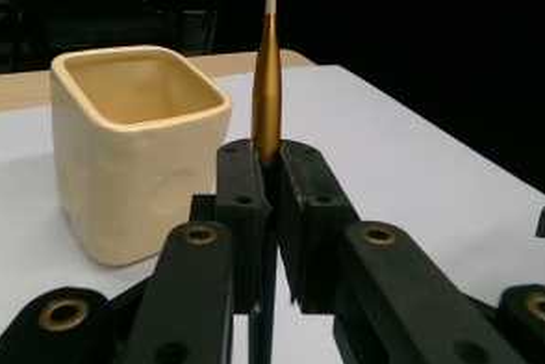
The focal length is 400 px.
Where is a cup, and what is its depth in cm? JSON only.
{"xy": [139, 108], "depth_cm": 27.6}
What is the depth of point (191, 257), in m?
0.067
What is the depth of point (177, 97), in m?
0.271
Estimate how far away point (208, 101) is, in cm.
24.3
